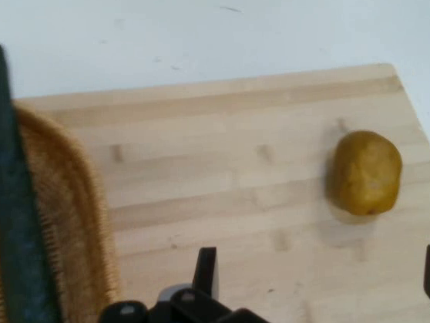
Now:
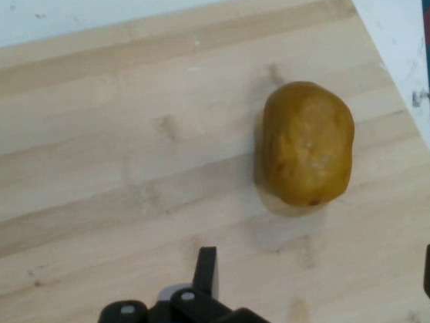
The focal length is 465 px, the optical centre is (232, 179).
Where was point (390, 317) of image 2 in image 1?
[419, 303]
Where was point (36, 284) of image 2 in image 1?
[173, 246]
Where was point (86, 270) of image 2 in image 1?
[206, 241]
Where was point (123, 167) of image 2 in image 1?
[233, 176]
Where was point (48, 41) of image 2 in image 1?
[186, 86]
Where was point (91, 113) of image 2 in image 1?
[213, 138]
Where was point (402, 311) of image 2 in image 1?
[428, 300]
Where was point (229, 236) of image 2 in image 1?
[305, 232]
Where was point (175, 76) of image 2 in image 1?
[271, 119]
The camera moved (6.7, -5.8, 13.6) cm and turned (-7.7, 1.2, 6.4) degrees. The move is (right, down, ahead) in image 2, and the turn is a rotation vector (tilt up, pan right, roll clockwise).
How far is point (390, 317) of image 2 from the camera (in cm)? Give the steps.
Match in image 1: (419, 303)
Lens distortion: small
Corrected for the turn = (419, 303) rotated by (7.7, -1.2, -6.4) degrees = (412, 217)
Parallax in y = 217 - 317 = -100 px
Pixels from centre = 217 - 179 = 38 px
Depth = (focal length × move down - pixels from centre × move ahead) / parallax = (465 × (-5.8) - 38 × 13.6) / (-100) = (-2697 - 516.8) / (-100) = -3213.8 / (-100) = 32.1 cm
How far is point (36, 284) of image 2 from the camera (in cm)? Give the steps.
Match in image 1: (173, 246)
Lens distortion: small
Corrected for the turn = (173, 246) rotated by (7.7, -1.2, -6.4) degrees = (168, 190)
Parallax in x = 168 - 36 = 132 px
Pixels from centre = 168 - 232 = -64 px
Depth = (focal length × move right - pixels from centre × move ahead) / parallax = (465 × 6.7 - (-64) × 13.6) / 132 = (3115.5 - (-870.4)) / 132 = 3985.9 / 132 = 30.2 cm
